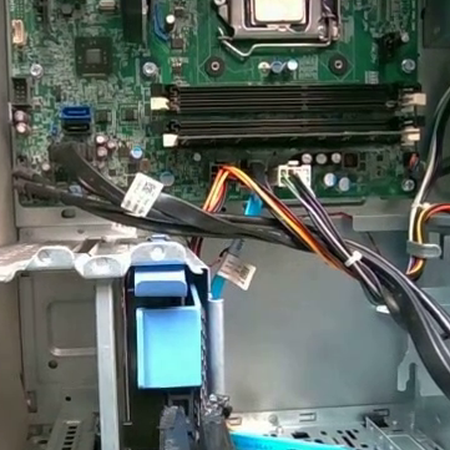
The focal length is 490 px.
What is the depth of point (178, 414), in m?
0.16
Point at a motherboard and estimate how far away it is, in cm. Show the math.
Position in the image: (173, 52)
Edges: (10, 67), (418, 67)
Apparent size = 418 - 10 = 408 px
Physical size ≈ 24.4 cm
Distance from the camera = focal length × physical size / apparent size = 490 × 24.4 / 408 = 29.3 cm
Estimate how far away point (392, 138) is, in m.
0.29
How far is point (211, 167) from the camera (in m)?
0.28
